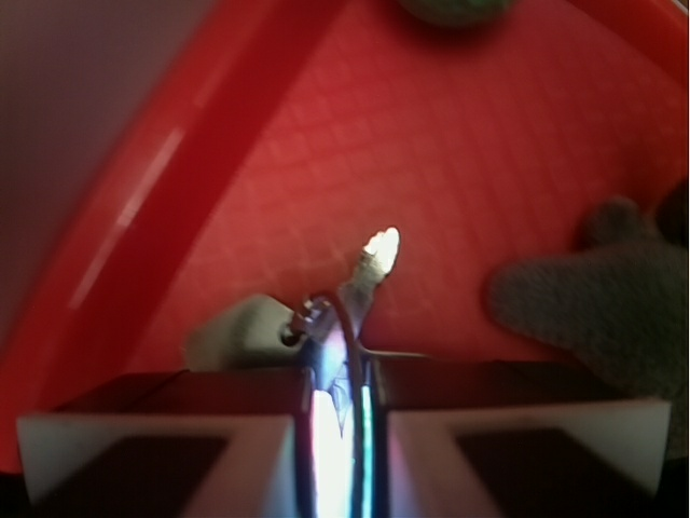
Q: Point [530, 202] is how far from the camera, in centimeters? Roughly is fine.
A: About 9cm from the camera.
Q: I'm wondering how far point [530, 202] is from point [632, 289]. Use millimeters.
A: Around 36mm, point to point.
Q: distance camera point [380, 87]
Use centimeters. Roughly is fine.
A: About 9cm.
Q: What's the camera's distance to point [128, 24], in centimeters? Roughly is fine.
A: 10cm or so.
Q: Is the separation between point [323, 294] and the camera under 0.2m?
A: Yes
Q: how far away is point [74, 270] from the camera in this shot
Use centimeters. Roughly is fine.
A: 7cm or so.
